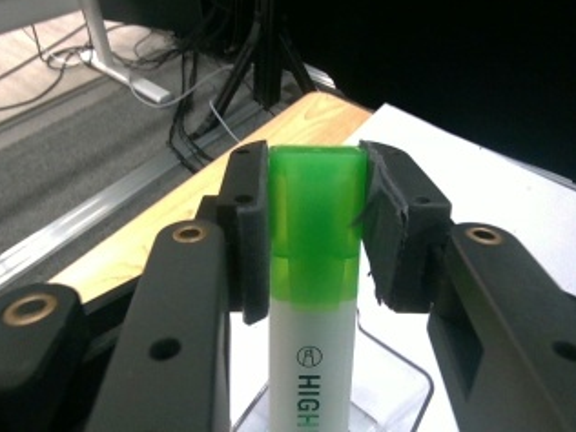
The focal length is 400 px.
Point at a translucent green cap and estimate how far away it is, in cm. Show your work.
Position in the image: (316, 172)
Opposite edges: (312, 307), (318, 148)
Span in pixels = √((318 − 312)² + (307 − 148)²) = 159 px
Real span ≈ 4.4 cm
Depth = focal length × real span / span in pixels = 400 × 4.4 / 159 = 11.1 cm
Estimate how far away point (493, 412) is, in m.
0.060
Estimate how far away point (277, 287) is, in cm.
11.0
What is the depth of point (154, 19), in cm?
184.1
